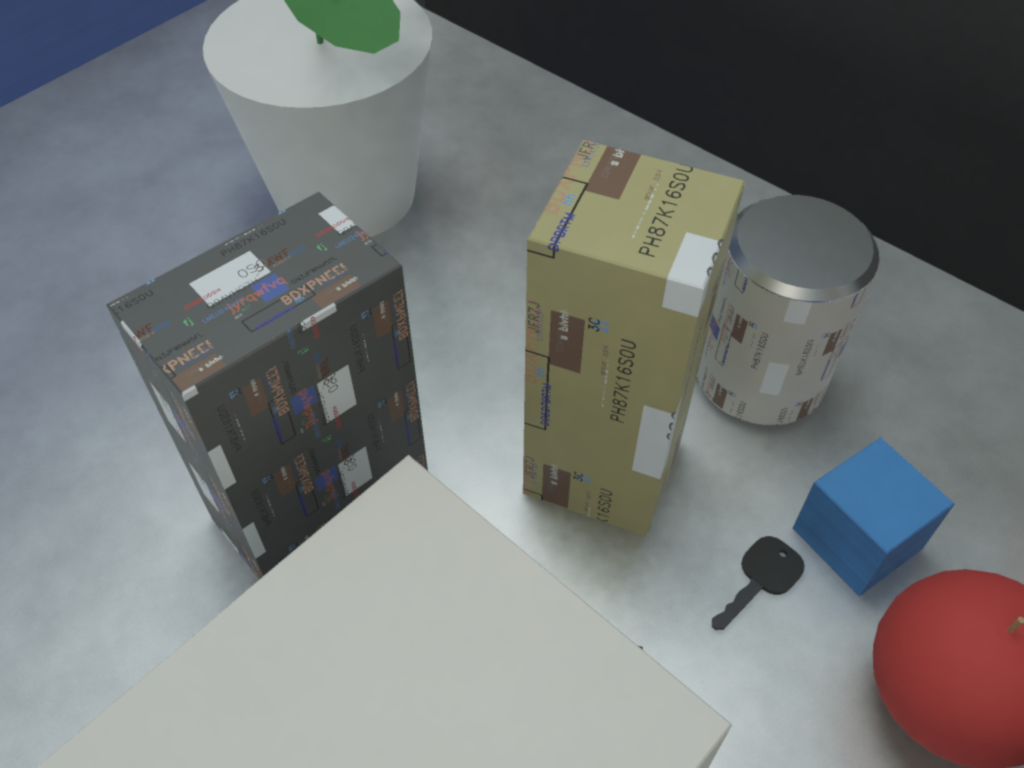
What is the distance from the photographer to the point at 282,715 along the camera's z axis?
13.82 inches

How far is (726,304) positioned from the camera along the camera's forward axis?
1.613ft

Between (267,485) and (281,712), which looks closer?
(281,712)

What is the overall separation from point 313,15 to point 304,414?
6.89 inches

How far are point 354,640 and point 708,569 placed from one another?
19.8 centimetres

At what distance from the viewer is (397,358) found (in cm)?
42.3

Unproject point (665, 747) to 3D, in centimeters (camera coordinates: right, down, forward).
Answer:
(5.5, 13.0, 34.4)

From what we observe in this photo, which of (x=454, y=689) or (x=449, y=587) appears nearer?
(x=454, y=689)

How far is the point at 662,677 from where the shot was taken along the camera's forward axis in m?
0.360

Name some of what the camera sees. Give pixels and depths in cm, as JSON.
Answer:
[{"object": "box", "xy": [618, 327], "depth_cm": 38.3}, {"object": "block", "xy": [871, 515], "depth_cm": 45.2}]

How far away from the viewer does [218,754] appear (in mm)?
343

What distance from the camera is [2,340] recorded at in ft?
1.896

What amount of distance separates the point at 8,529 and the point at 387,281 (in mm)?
267

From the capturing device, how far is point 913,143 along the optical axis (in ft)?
2.466

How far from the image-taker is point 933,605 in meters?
0.402

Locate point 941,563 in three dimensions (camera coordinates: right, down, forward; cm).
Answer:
(21.8, 9.1, 48.8)

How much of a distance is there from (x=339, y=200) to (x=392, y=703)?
33.8cm

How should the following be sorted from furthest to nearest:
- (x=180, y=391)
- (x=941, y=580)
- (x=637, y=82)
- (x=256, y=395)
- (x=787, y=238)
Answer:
(x=637, y=82), (x=787, y=238), (x=941, y=580), (x=256, y=395), (x=180, y=391)
